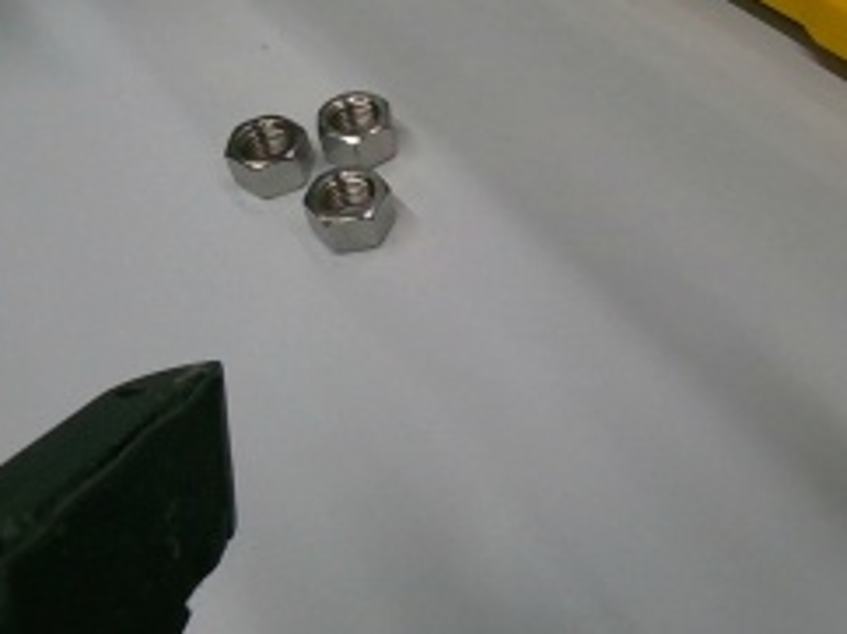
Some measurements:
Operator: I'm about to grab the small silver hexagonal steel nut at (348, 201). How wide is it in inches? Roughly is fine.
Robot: 1 in
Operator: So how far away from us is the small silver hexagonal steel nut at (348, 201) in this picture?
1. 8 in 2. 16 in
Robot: 1
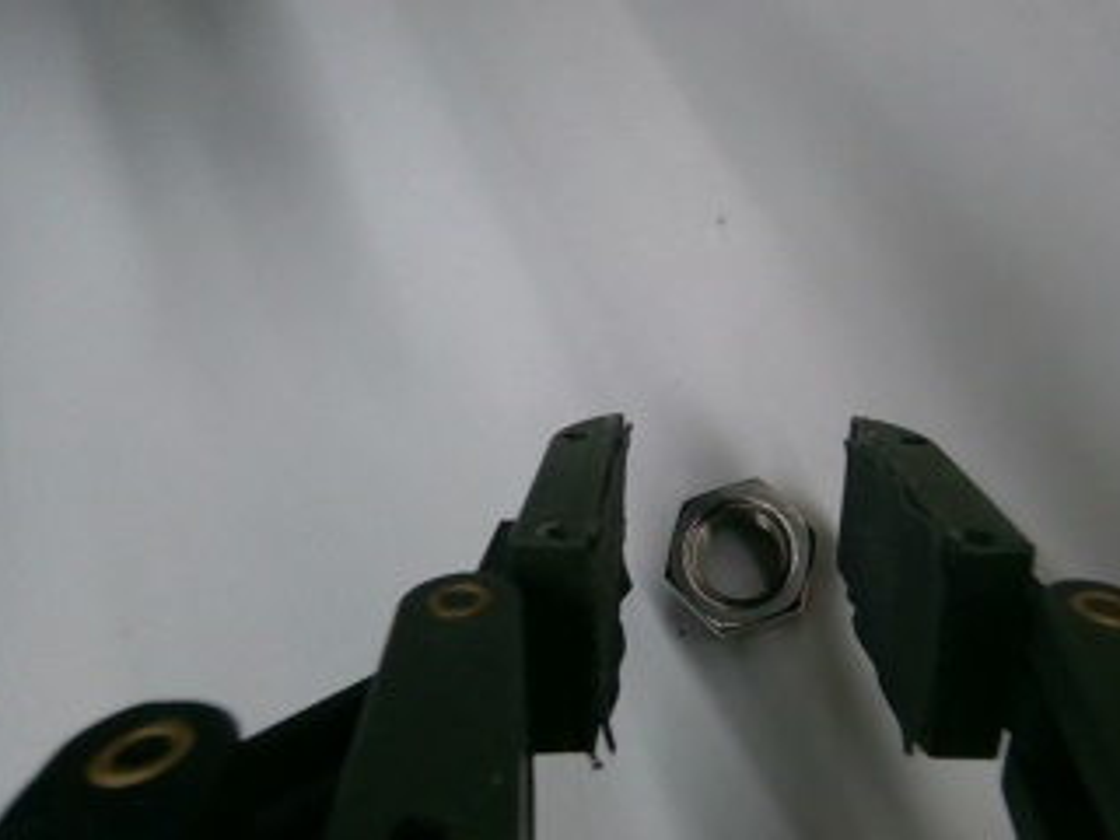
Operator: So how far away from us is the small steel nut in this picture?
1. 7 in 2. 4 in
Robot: 2
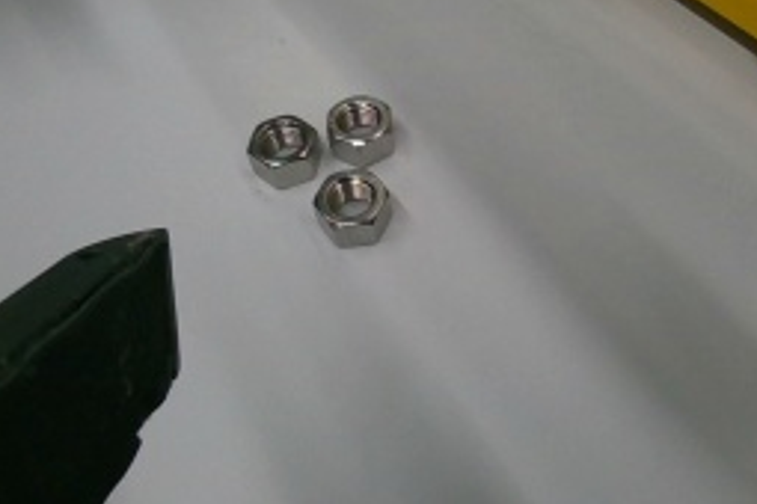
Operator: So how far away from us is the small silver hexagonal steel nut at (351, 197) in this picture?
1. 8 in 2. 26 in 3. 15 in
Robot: 1
